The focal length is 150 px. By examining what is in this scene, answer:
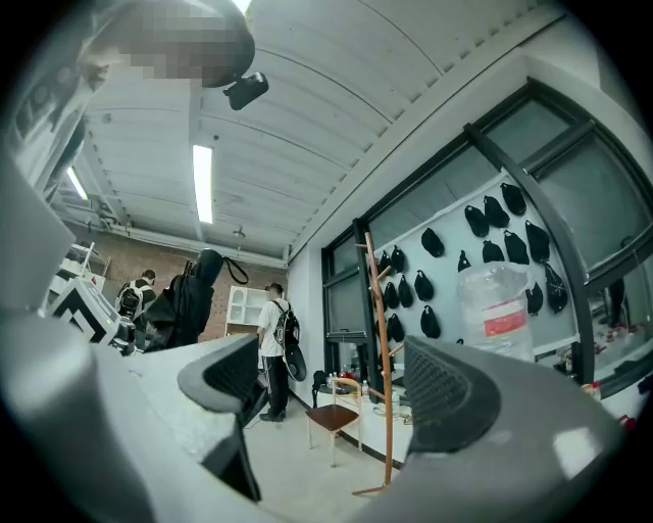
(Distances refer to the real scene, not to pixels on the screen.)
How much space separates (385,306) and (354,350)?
2.882 ft

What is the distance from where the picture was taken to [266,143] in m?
1.333

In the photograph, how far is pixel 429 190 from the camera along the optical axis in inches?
51.23

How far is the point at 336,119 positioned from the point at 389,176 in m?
0.780

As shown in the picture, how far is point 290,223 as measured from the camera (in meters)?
2.594

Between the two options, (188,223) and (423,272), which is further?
(188,223)

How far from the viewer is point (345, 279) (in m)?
2.105

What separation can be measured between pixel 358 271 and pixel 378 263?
276 millimetres

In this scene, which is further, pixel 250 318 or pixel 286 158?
pixel 250 318

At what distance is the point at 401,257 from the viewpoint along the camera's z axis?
1.394 meters

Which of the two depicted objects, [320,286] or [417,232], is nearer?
[417,232]

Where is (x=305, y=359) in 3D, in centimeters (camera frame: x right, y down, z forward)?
(-30.1, 142.9, 205.1)

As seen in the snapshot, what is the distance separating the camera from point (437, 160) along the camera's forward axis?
1.153 metres

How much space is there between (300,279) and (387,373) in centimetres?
231.3

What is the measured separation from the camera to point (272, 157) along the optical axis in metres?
1.500

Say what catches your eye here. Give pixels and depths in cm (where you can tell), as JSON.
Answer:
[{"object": "umbrella", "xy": [190, 296]}, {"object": "coat rack", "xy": [385, 350], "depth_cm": 64.0}]

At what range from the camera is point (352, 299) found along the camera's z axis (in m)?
1.919

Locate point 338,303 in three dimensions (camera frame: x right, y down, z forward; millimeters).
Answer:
(176, 605, 2181)
